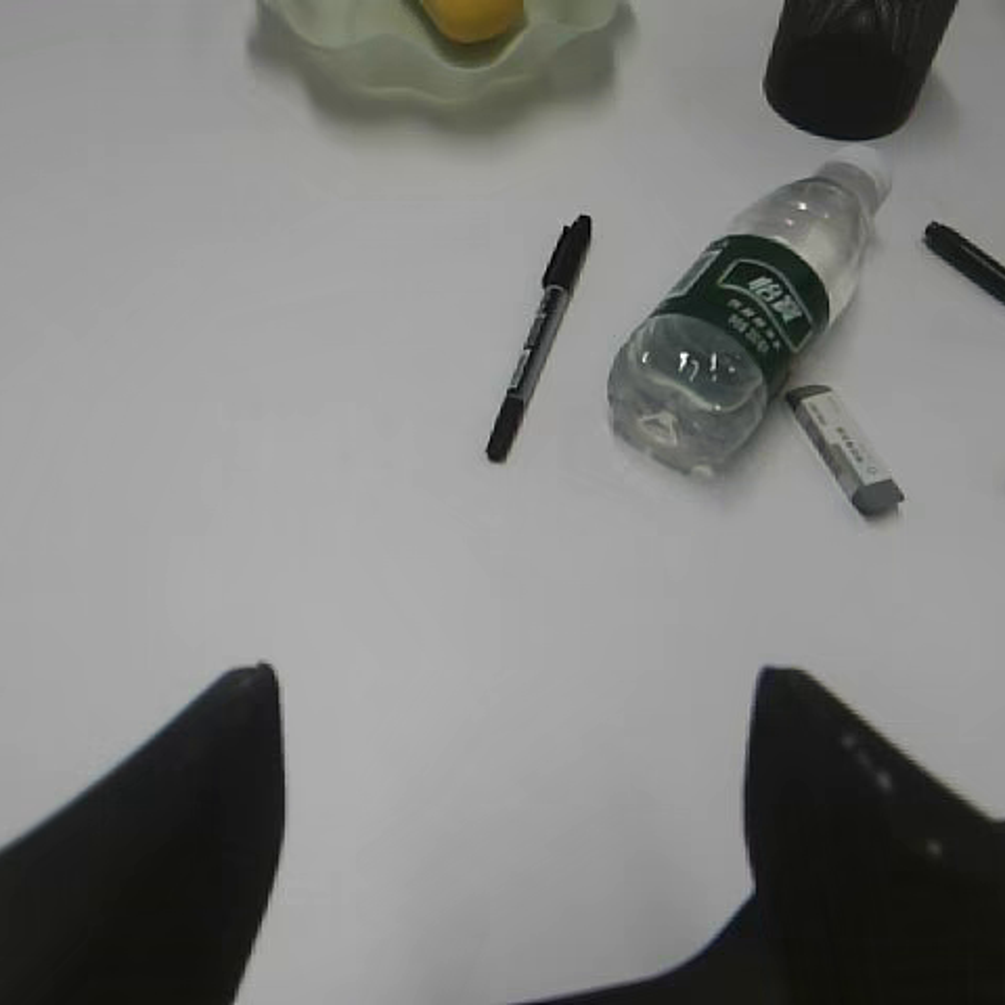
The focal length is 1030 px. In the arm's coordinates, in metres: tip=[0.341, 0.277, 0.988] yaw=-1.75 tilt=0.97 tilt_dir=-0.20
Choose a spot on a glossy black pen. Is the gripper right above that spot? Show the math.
Glossy black pen: at (570, 250)
Spot straight below the gripper: (472, 1001)
Error right in the picture ≈ 0.039 m
Error up in the picture ≈ 0.301 m
Picture right, in the arm's axes = (cos(yaw), sin(yaw)) = (cos(-1.75), sin(-1.75)) = (-0.178, -0.984)
Picture up, in the arm's axes = (-sin(yaw), cos(yaw)) = (0.984, -0.178)
Move = error right * picture right + error up * picture up = 0.039 * (-0.178, -0.984) + 0.301 * (0.984, -0.178) = (0.289, -0.092) m
New position = tip + move = (0.341, 0.277) + (0.289, -0.092) = (0.630, 0.185) m
Distance to move = sqrt(0.289^2 + (-0.092)^2) = 0.303 m
Lined up (within 0.02 m)? 0.303 >= 0.02, so no
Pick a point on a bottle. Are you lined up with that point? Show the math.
Bottle: at (696, 375)
Spot straight below the gripper: (472, 1001)
Error right in the picture ≈ 0.078 m
Error up in the picture ≈ 0.199 m
Picture right, in the arm's axes = (cos(yaw), sin(yaw)) = (cos(-1.75), sin(-1.75)) = (-0.178, -0.984)
Picture up, in the arm's axes = (-sin(yaw), cos(yaw)) = (0.984, -0.178)
Move = error right * picture right + error up * picture up = 0.078 * (-0.178, -0.984) + 0.199 * (0.984, -0.178) = (0.182, -0.112) m
New position = tip + move = (0.341, 0.277) + (0.182, -0.112) = (0.523, 0.165) m
Distance to move = sqrt(0.182^2 + (-0.112)^2) = 0.214 m
Lined up (within 0.02 m)? 0.214 >= 0.02, so no
